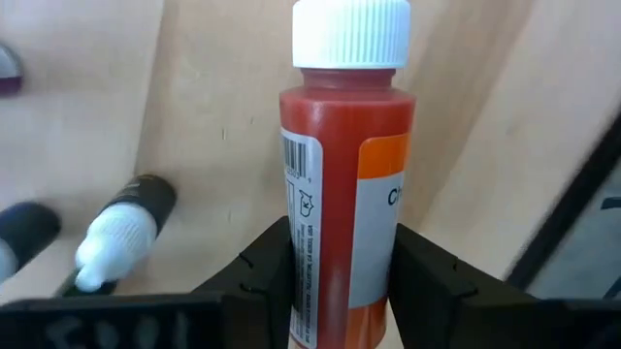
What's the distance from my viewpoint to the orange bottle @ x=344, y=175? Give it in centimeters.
Approximately 7.2 cm.
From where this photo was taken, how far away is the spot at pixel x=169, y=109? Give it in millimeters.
I'd estimate 112 mm.
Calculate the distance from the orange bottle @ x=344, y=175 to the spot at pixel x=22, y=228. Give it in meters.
My estimate is 0.113 m.
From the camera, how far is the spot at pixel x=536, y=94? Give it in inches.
The depth is 5.1 in.
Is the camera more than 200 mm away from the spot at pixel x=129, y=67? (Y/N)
N.
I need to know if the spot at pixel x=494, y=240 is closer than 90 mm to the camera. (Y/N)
N.
